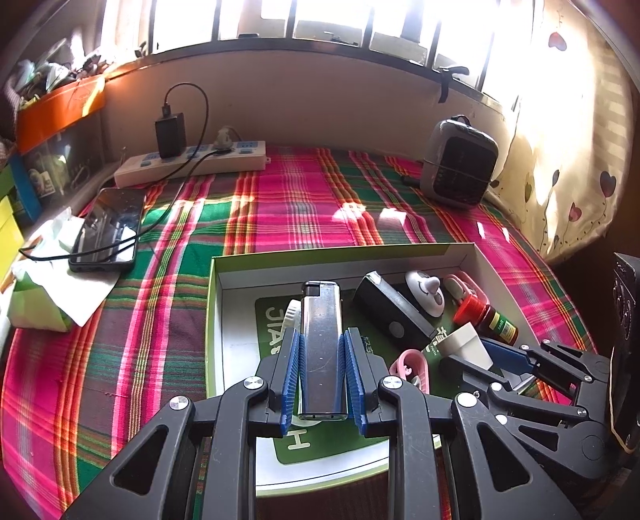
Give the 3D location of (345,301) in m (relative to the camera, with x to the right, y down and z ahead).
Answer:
(0.020, 0.023, 0.190)

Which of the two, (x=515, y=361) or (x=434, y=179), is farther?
(x=434, y=179)

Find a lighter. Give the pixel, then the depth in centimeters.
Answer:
(321, 352), 11.1 centimeters

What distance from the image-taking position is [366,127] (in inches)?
16.65

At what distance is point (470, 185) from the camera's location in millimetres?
310

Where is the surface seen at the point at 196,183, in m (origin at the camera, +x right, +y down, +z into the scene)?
(-0.172, -0.123, 0.298)

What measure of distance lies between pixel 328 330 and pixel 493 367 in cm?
15.8

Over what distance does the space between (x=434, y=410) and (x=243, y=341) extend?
12.7cm

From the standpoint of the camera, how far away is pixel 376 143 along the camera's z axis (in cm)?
44.8

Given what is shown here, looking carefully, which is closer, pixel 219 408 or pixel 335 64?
pixel 219 408

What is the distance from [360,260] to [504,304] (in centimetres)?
14.5

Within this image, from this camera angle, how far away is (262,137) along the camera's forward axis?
41.4cm

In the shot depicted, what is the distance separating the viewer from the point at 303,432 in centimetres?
12.0

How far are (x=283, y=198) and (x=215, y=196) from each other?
8.5cm

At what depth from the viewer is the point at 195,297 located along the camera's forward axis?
0.565 feet

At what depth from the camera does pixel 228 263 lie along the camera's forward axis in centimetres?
16.5

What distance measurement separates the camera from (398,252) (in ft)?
0.646

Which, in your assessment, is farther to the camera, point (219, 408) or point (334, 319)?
point (334, 319)
